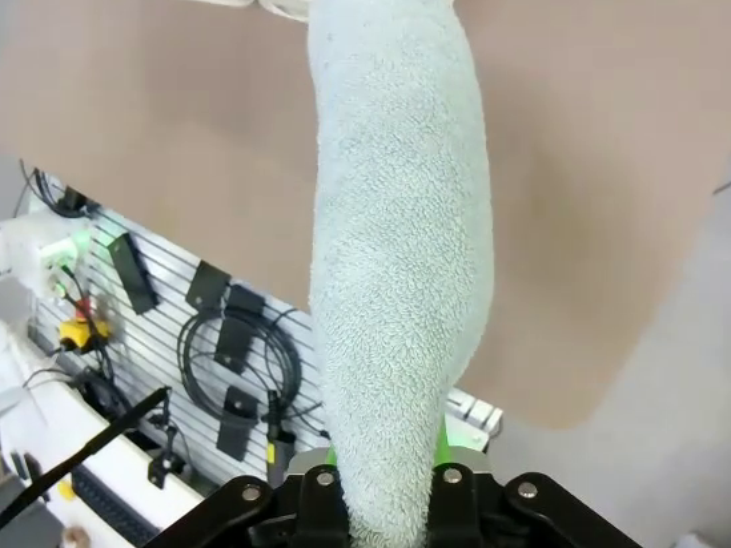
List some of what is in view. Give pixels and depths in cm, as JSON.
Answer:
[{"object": "grey-green cone towel", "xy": [400, 270], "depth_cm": 12.0}, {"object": "wall rack", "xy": [227, 350], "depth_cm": 79.4}]

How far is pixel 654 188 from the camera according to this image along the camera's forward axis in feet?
1.380

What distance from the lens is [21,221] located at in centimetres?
77.9

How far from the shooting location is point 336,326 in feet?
0.384

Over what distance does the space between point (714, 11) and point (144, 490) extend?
1249mm

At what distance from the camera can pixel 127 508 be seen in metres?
0.940

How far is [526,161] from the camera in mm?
458

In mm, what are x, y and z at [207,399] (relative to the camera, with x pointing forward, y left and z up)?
(837, 292, -229)

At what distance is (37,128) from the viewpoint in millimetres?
675

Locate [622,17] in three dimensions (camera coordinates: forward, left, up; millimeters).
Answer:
(389, -254, 261)

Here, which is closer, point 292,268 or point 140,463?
point 292,268

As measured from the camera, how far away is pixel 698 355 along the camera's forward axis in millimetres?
1240

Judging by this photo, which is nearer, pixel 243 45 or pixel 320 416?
pixel 243 45

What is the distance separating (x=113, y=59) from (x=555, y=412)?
2.480 feet

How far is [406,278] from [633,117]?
41.8 centimetres

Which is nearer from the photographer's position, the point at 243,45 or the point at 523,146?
the point at 523,146

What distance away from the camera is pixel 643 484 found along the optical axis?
137.7cm

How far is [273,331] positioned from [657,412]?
127.1 centimetres
